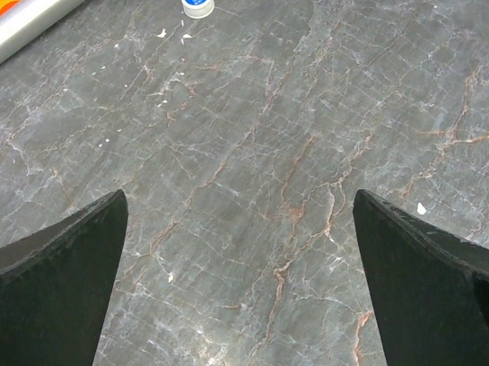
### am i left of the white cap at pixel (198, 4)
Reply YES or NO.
NO

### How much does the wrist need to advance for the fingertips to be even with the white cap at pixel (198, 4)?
about 0.263 m

